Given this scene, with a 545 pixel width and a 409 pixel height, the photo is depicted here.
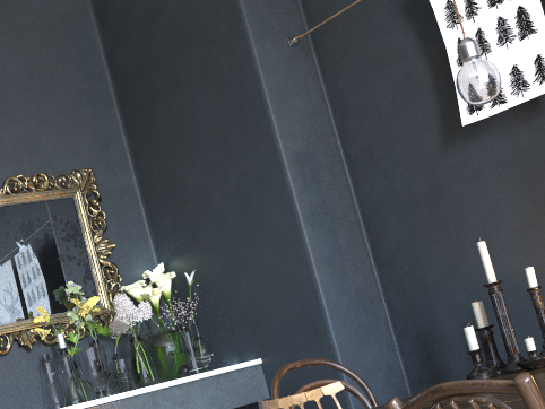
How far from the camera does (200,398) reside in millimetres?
3946

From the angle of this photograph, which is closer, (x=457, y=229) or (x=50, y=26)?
(x=457, y=229)

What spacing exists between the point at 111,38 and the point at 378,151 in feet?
5.23

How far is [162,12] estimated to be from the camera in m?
4.44

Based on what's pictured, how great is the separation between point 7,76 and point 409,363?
2.21m

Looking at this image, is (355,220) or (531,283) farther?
(355,220)

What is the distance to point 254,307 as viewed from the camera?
4149 millimetres

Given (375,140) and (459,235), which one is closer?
(459,235)

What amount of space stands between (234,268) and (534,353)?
159cm

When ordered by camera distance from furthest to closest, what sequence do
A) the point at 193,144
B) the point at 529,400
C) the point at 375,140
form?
the point at 193,144, the point at 375,140, the point at 529,400

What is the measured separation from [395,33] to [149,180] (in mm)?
1458

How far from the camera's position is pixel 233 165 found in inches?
164

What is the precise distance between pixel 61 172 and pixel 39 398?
1.05 metres

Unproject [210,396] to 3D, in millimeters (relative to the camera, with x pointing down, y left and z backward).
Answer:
(769, 246, -3978)

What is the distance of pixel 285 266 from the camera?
156 inches

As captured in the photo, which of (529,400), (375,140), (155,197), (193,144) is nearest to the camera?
(529,400)

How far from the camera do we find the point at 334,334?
3.79 metres

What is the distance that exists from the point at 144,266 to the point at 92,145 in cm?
62

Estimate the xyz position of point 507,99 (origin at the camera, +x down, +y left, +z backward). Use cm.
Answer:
(-33, -74, -330)

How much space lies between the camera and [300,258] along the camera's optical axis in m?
3.88

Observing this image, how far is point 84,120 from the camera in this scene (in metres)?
4.72

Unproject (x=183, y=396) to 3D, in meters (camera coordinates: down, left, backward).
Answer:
(0.76, 0.35, -3.91)

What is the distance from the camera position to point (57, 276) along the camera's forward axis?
14.4ft
